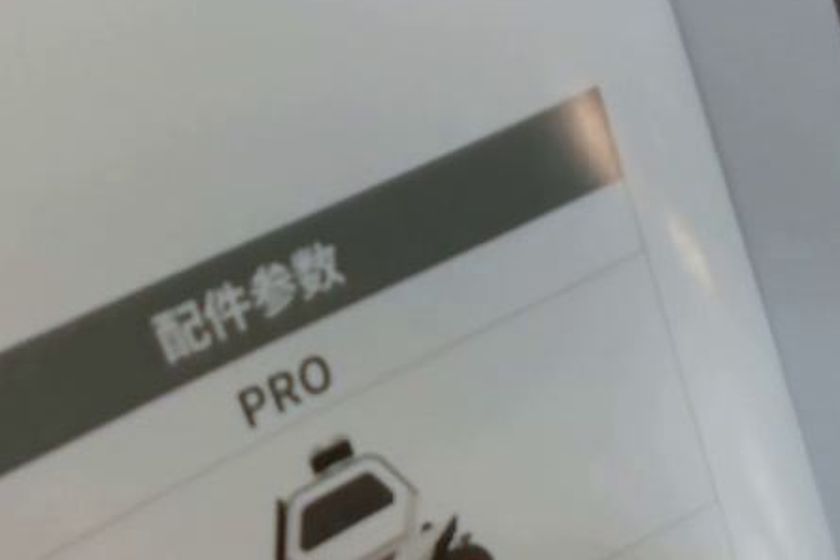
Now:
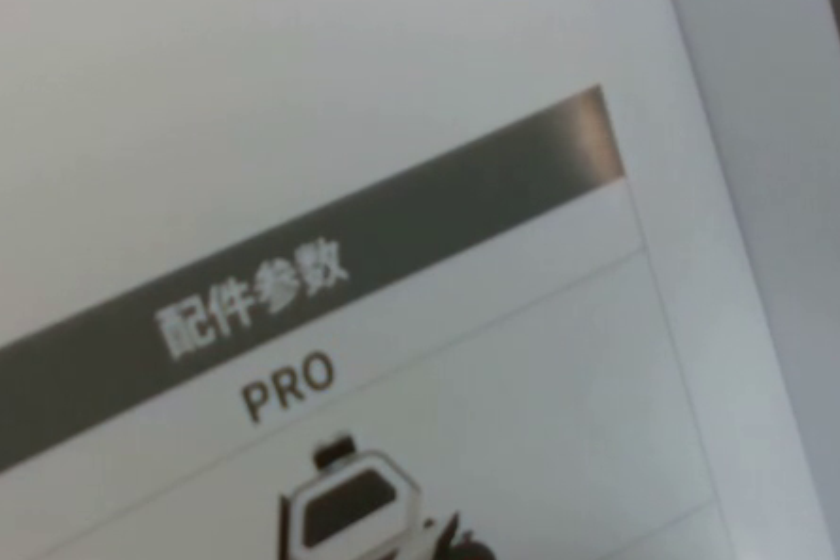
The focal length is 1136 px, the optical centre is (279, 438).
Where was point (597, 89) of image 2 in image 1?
[595, 90]
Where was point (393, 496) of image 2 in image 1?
[391, 500]
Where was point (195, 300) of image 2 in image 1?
[191, 305]
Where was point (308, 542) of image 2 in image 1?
[305, 545]
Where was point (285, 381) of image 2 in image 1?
[282, 385]
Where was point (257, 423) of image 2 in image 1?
[254, 427]
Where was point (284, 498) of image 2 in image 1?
[280, 502]
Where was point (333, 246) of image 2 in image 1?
[329, 250]
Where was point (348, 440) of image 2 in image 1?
[345, 443]
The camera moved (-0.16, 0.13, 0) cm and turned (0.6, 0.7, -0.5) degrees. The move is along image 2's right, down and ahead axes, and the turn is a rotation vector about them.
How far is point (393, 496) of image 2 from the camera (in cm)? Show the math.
Match in image 1: (391, 500)
Lens distortion: small
Corrected for the turn = (391, 500) rotated by (-0.6, -0.7, 0.5) degrees = (376, 513)
Disparity in x = 376 - 393 = -17 px
Pixels from centre = 376 - 279 = 97 px
Depth = (focal length · move right - pixels from centre · move ahead) / disparity = (1136 · (-0.16) - 97 · 0) / (-17) = (-181.76 - 0) / (-17) = -181.76 / (-17) = 10.7 cm
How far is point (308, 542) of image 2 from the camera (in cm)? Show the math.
Match in image 1: (305, 545)
Lens distortion: small
Corrected for the turn = (305, 545) rotated by (-0.6, -0.7, 0.5) degrees = (290, 557)
Disparity in x = 290 - 308 = -18 px
Pixels from centre = 290 - 279 = 11 px
Depth = (focal length · move right - pixels from centre · move ahead) / disparity = (1136 · (-0.16) - 11 · 0) / (-18) = (-181.76 - 0) / (-18) = -181.76 / (-18) = 10.1 cm
